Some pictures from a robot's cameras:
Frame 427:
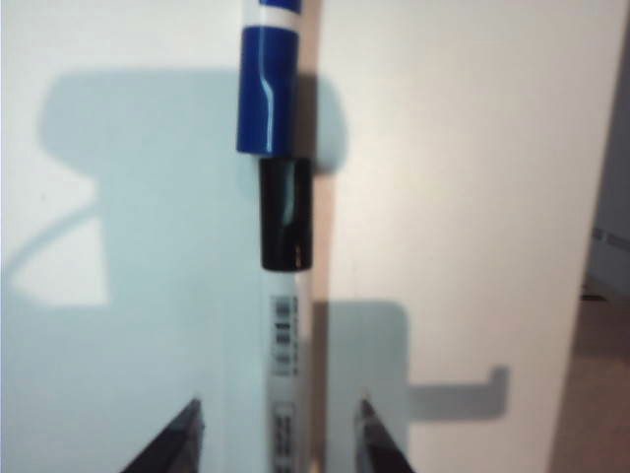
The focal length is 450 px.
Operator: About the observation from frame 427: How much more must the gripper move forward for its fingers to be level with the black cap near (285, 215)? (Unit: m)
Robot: About 0.043m along the axis.
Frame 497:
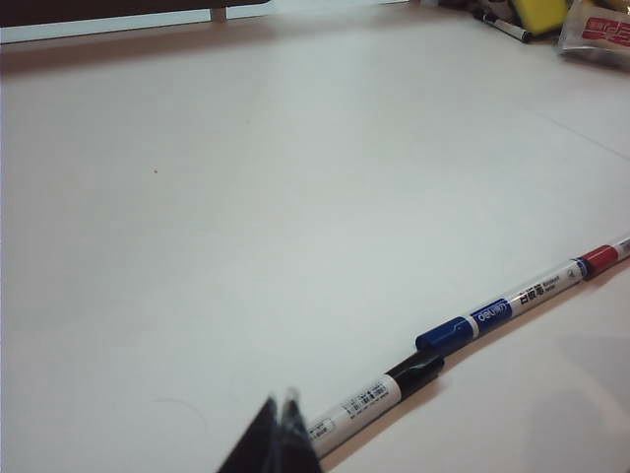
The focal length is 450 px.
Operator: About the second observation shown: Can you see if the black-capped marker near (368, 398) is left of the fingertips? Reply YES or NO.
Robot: NO.
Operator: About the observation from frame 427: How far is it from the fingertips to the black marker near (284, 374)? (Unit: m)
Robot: 0.034m from the fingertips.
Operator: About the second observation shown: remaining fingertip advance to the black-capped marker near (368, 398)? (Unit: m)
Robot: Estimated 0.087m.
